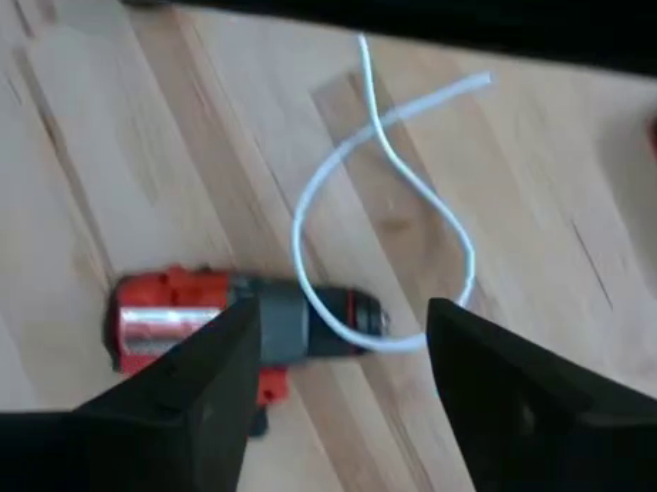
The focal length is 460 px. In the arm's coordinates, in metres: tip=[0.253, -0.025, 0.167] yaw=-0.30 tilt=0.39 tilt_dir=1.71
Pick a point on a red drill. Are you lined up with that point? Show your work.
Red drill: pixel (174, 289)
Spot straight below the gripper: (370, 265)
Offset right in the image ~ -0.102 m
Offset up in the image ~ -0.011 m
Image right, in the arm's axes = (cos(yaw), sin(yaw)) = (cos(-0.30), sin(-0.30)) = (0.955, -0.296)
Image up, in the arm's axes = (-sin(yaw), cos(yaw)) = (0.296, 0.955)
Move = offset right * image right + offset up * image up = -0.102 * (0.955, -0.296) + (-0.011) * (0.296, 0.955) = (-0.101, 0.020) m
Goal = tip + move = (0.253, -0.025) + (-0.101, 0.020) = (0.152, -0.005) m
Distance to move = sqrt((-0.101)**2 + 0.020**2) = 0.103 m
Lined up (within 0.02 m)? 0.103 >= 0.02, so no
